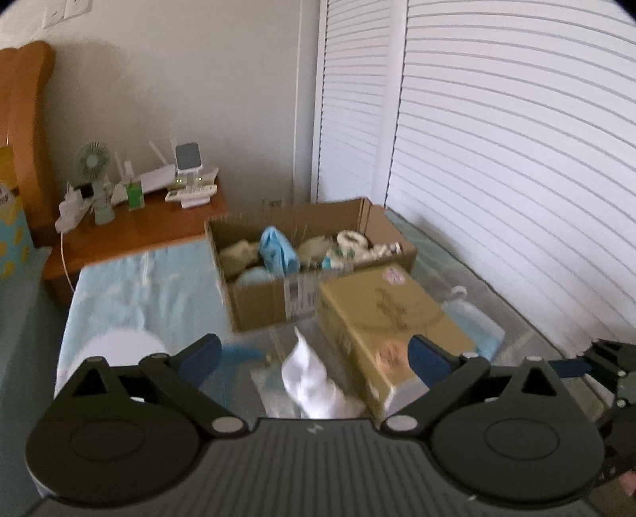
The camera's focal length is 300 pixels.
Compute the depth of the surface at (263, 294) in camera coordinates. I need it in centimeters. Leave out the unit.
28.0
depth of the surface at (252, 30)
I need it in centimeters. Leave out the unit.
67.9
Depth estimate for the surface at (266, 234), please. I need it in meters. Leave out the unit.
0.370
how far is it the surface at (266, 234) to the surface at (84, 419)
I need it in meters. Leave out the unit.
0.331
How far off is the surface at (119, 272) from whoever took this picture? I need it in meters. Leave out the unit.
0.373
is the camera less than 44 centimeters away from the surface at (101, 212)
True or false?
False
